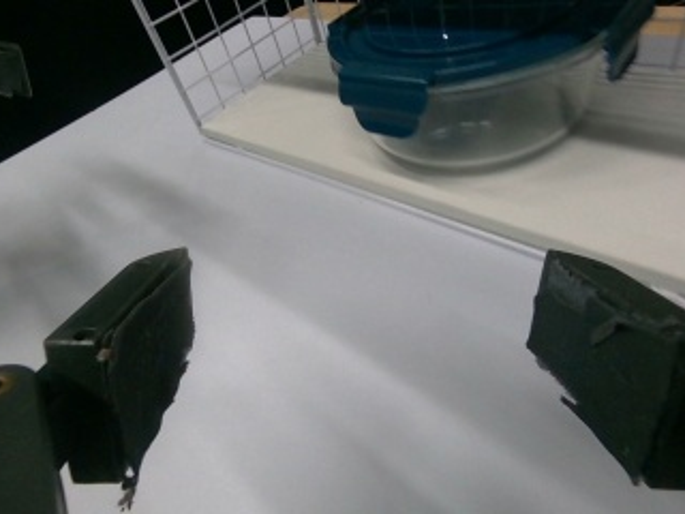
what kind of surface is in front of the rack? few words A smooth white surface
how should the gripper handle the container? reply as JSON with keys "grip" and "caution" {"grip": "hold the clear body firmly from both sides and keep it level", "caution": "don't lift by the lid or its clips, and avoid knocking the wire rack"}
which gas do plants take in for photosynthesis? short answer Carbon dioxide
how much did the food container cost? Can't tell its price from a photo.
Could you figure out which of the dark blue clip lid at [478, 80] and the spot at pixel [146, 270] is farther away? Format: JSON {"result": "dark blue clip lid at [478, 80]"}
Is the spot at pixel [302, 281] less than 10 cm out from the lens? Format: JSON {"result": false}
